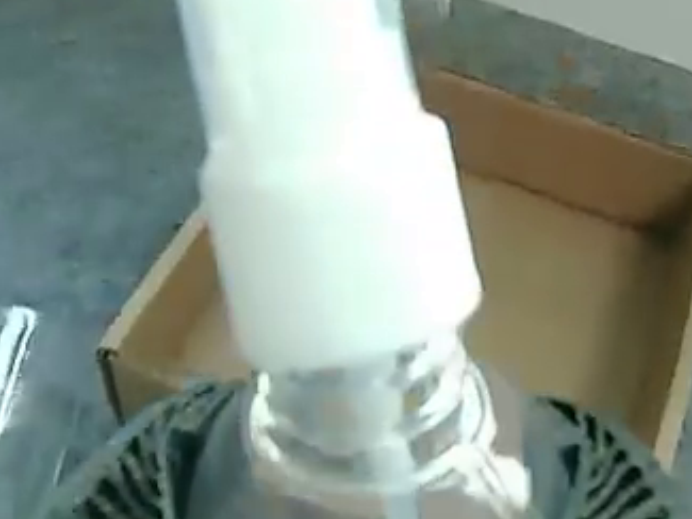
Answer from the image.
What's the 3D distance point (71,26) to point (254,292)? Just about 35.8 cm.
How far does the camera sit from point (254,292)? Roughly 8.7 cm.
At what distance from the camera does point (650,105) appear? 40.9 cm or so.
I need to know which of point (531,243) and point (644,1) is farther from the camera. Point (644,1), I'd say.
